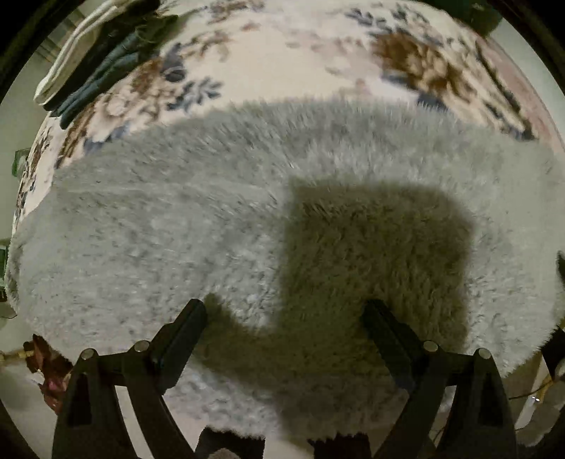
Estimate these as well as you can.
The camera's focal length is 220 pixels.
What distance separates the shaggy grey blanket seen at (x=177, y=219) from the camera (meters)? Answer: 0.123 metres
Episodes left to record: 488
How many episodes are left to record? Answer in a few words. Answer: 488 episodes
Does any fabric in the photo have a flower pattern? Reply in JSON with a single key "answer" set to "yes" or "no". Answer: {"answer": "yes"}
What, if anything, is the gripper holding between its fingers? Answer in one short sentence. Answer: The gripper isn't holding anything between its open fingers.
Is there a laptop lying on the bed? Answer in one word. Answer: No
